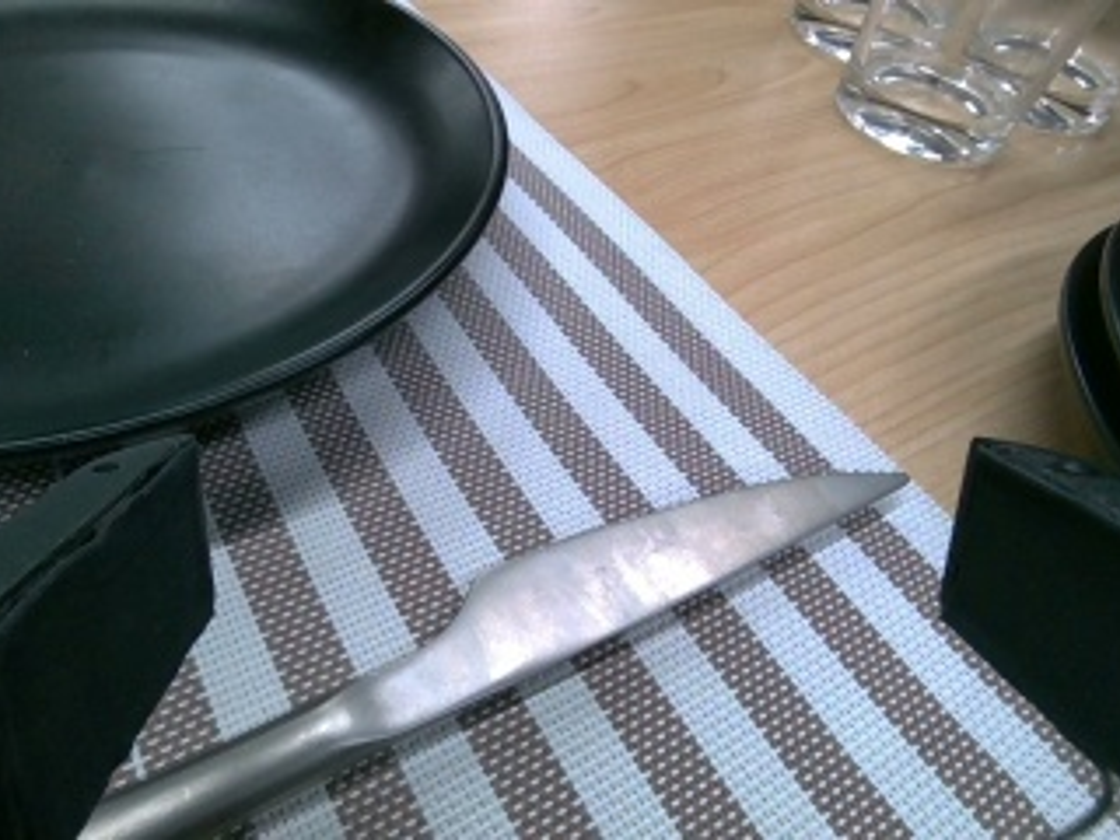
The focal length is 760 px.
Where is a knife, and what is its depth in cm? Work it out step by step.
Location: (565, 596)
Edges: (466, 602), (508, 686)
Size in the image = √((508 - 466)² + (686 - 602)²) = 94 px
Real size ≈ 1.6 cm
Distance from the camera = focal length × real size / size in the image = 760 × 1.6 / 94 = 12.9 cm
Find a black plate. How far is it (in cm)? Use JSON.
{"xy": [117, 201], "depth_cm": 19.1}
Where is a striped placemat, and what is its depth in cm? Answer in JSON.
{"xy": [572, 397], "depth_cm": 17.6}
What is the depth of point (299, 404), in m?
0.164
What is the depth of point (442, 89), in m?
0.214
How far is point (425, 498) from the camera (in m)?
0.153
